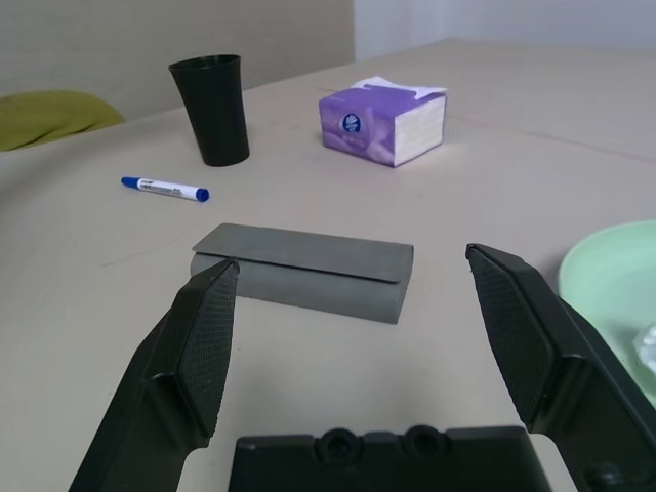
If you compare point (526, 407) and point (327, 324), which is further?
point (327, 324)

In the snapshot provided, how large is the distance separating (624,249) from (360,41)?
4.808 feet

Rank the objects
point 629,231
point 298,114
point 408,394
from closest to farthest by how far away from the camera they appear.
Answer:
point 408,394 < point 629,231 < point 298,114

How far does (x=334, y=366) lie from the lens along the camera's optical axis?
24.4 centimetres

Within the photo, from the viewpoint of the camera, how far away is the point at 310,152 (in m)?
0.52

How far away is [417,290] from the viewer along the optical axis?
0.29 metres

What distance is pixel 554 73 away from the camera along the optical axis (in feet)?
2.37

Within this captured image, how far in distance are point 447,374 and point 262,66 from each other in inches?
48.85

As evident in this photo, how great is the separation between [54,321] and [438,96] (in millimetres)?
432

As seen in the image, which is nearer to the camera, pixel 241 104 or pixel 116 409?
pixel 116 409

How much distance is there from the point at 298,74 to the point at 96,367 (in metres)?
1.30

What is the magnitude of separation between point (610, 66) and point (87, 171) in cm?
88.9

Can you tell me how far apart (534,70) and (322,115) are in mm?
498

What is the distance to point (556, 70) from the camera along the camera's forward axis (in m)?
0.73

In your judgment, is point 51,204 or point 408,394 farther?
point 51,204

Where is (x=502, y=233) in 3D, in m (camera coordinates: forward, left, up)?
(0.338, -0.152, 0.010)

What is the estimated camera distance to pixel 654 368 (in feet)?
0.63

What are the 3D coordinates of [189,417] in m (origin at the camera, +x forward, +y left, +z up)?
(0.088, 0.029, -0.038)

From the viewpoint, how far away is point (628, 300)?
250mm

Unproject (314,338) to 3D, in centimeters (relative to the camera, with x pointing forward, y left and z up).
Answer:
(26.3, 0.6, -6.1)

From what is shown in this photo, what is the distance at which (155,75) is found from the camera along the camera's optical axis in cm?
104.3

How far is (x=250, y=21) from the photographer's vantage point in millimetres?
1168

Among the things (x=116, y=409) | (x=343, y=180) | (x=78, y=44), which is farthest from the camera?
(x=78, y=44)
